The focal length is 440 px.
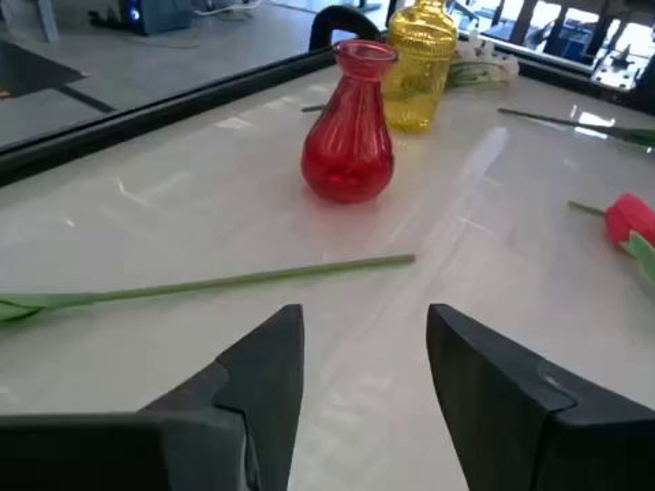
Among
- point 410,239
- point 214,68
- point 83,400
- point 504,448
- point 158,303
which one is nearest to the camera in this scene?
point 504,448

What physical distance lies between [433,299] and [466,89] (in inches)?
15.28

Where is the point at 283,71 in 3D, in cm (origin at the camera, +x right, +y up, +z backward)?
(-5.1, 19.9, -50.5)

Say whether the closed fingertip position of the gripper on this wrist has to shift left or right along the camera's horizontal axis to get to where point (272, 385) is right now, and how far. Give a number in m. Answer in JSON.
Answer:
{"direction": "left", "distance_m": 0.018}

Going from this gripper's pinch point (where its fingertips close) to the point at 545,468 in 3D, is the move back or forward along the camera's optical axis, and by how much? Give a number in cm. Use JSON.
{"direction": "back", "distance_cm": 5.1}

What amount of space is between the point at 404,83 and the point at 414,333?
0.854 ft

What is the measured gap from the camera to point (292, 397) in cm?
8.7

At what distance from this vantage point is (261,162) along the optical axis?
365 mm

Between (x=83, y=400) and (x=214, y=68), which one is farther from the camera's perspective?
(x=214, y=68)

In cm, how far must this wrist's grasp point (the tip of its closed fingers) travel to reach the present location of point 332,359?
12.3

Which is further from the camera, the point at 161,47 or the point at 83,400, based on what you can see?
the point at 161,47

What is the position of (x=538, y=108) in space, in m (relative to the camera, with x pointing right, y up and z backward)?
(0.258, 0.168, -0.540)

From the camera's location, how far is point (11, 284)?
23.7 cm

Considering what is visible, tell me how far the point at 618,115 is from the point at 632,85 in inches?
3.17

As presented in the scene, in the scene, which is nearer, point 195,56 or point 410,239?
point 410,239

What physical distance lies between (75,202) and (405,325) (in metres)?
0.232

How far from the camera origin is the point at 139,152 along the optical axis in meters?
0.354

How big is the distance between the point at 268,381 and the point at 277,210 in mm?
254

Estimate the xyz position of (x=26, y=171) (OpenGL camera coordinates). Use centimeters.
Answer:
(-21.3, 5.3, -30.9)

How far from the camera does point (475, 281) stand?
0.936ft

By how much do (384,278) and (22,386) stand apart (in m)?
0.195

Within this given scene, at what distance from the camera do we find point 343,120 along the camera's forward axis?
0.935 ft

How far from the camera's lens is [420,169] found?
0.389 metres

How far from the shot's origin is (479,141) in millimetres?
448

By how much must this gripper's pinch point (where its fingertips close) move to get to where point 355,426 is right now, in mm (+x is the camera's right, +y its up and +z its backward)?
(3, -62, -90)

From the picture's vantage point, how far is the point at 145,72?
253.8 centimetres

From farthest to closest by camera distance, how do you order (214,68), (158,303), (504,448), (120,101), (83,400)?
(214,68) > (120,101) > (158,303) > (83,400) > (504,448)
